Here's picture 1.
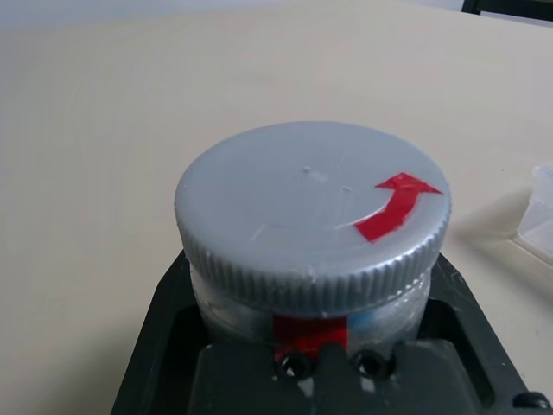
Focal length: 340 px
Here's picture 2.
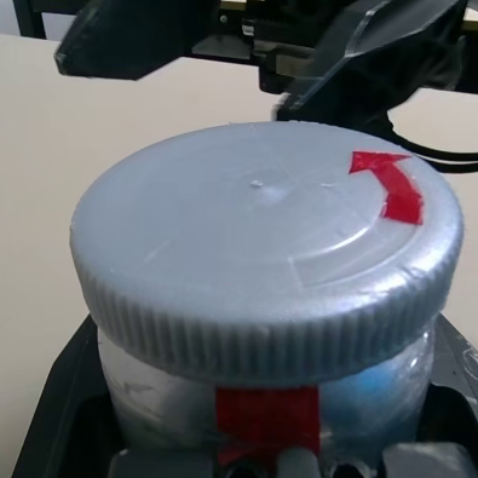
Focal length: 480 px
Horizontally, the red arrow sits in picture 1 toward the right.
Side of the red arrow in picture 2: right.
